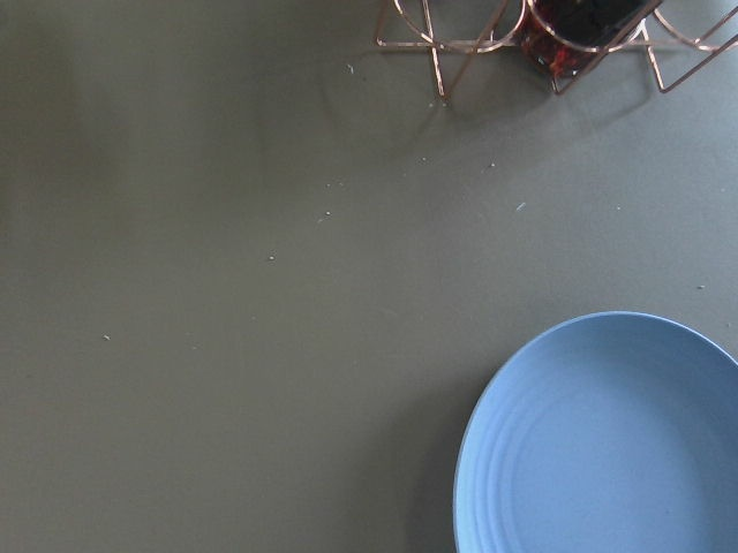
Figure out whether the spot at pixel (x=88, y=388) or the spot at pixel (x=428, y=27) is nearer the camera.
The spot at pixel (x=88, y=388) is the nearer one.
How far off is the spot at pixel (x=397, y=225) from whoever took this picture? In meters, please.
About 0.348 m.
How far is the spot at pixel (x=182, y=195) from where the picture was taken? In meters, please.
Estimated at 0.327 m.
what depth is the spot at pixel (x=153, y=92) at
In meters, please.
Somewhere near 0.338 m.
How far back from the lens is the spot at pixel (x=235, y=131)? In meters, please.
Maybe 0.342 m.
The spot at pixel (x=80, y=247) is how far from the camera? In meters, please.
It's 0.311 m away.
